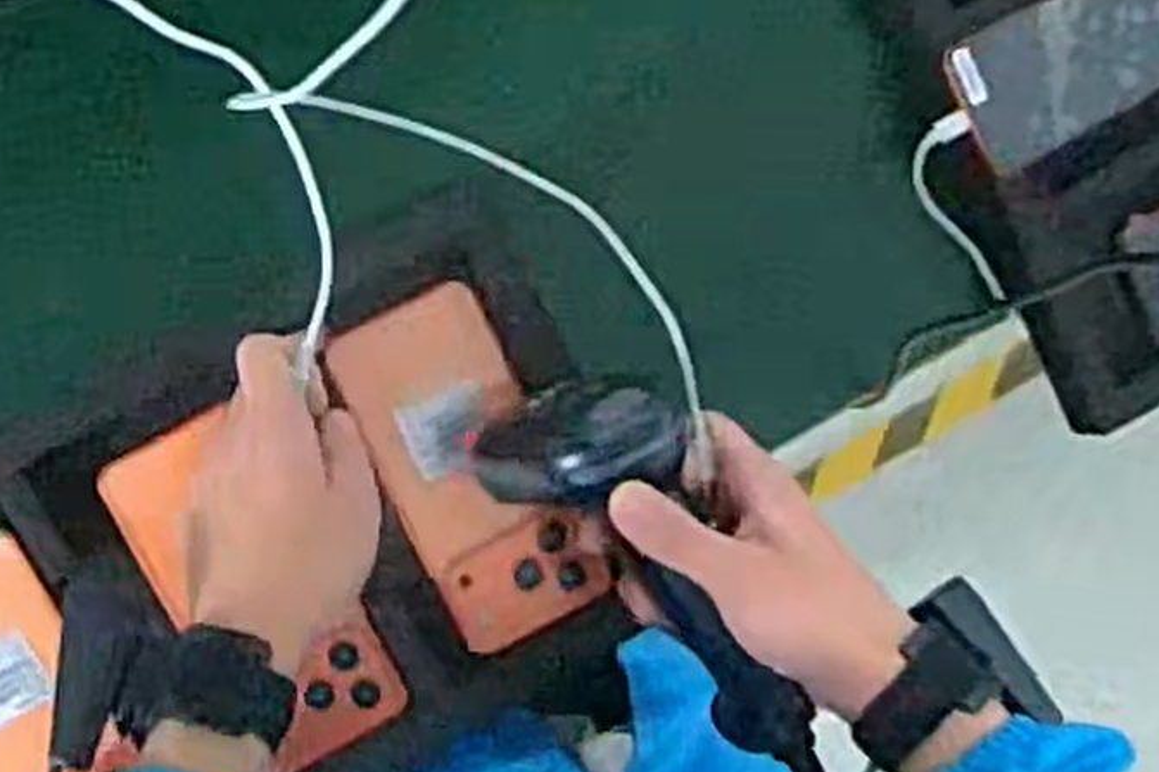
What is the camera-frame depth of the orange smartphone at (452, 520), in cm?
64.3
